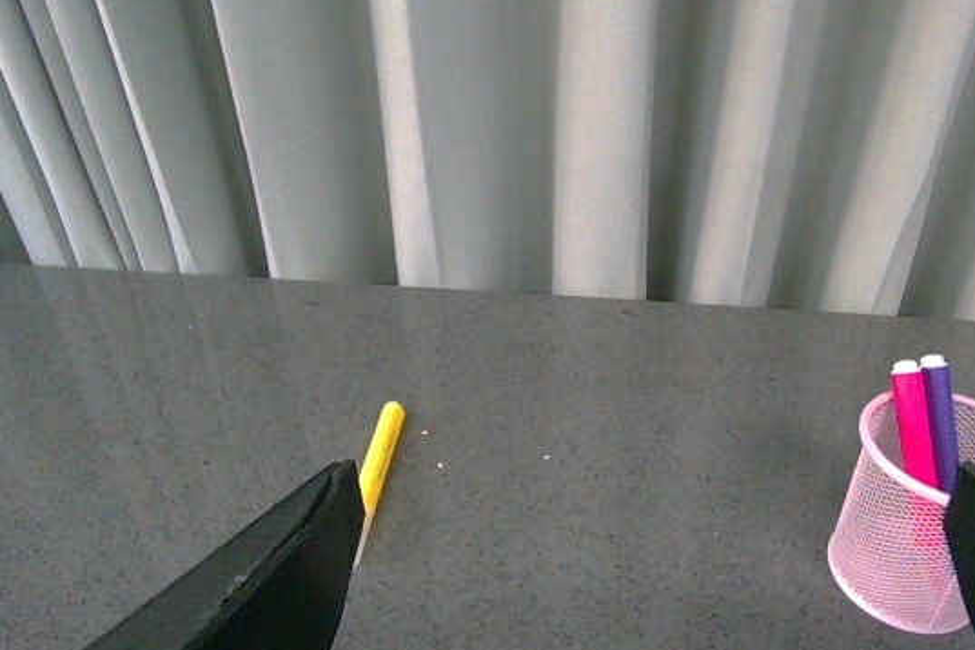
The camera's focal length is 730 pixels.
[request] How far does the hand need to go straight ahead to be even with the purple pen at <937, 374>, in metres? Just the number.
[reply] 0.220
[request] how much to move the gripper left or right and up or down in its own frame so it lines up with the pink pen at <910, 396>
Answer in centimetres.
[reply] right 15.3; down 13.2
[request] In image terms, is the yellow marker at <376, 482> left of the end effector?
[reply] Yes
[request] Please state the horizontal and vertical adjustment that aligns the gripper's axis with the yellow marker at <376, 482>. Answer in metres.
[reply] left 0.132; down 0.225
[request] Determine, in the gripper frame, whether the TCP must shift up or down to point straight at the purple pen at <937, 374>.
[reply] down
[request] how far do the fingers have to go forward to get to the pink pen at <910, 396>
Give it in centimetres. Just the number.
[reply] 21.5
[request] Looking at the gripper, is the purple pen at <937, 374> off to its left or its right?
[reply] right
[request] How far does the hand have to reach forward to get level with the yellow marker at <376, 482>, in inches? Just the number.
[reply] 10.2
